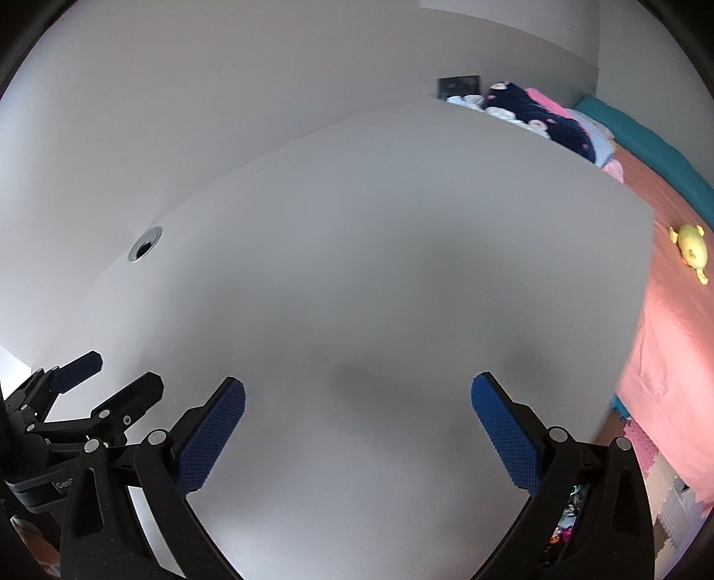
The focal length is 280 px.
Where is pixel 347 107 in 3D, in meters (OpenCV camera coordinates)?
(-0.015, -0.336, 0.391)

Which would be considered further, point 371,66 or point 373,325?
point 371,66

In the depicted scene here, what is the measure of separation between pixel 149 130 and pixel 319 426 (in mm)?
395

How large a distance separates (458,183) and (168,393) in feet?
1.075

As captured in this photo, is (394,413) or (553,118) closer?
(394,413)

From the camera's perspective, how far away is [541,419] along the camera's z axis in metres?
0.126

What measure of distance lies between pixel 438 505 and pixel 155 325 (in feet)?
0.863

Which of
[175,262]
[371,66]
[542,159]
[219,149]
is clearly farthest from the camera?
[371,66]

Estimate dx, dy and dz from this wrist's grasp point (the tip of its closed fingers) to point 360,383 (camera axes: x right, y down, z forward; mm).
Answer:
(2, 12, 29)

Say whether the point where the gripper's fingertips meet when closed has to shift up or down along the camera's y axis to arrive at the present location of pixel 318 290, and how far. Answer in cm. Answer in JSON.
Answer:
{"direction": "up", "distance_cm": 4.5}

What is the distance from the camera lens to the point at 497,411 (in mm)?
85

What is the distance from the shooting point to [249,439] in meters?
0.145

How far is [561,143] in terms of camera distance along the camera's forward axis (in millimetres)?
393

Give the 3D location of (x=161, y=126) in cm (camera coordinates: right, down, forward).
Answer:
(-25.6, -23.0, 23.7)

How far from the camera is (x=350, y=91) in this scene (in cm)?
37.2

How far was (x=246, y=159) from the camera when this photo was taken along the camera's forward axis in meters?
0.353

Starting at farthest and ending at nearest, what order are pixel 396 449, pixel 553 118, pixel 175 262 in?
1. pixel 553 118
2. pixel 175 262
3. pixel 396 449

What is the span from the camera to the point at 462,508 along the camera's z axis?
0.356ft

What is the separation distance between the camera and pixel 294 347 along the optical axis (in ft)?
0.581

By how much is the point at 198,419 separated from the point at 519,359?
17.3cm

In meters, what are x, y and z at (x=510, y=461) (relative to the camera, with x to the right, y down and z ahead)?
(0.051, 0.053, 0.069)

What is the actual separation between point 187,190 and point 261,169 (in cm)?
11.7

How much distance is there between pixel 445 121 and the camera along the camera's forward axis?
35.9 cm

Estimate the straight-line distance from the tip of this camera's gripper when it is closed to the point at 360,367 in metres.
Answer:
0.035

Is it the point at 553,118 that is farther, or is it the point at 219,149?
the point at 553,118

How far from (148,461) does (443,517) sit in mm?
139

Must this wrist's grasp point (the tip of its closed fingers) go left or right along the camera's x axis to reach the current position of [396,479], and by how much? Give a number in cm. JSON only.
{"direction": "right", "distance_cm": 2.0}
